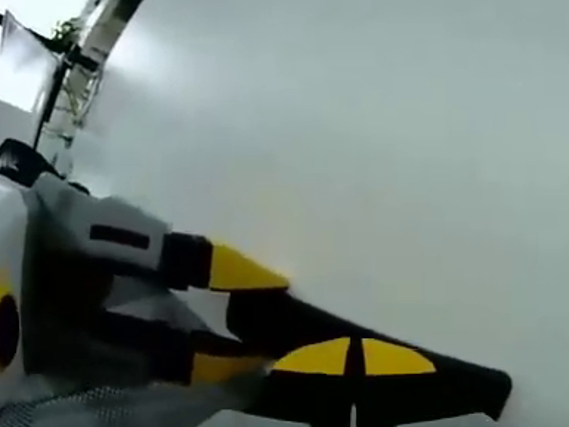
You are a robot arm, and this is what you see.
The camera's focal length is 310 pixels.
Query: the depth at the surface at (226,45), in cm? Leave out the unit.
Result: 26.3
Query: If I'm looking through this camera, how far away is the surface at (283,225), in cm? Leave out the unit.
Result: 17.8
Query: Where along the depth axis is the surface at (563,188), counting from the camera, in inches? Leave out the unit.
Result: 3.6
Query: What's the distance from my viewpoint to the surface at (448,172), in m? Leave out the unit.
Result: 0.126
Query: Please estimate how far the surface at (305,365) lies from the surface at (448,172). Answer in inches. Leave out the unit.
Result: 4.0
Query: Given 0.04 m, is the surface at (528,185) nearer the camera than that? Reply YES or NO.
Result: NO.
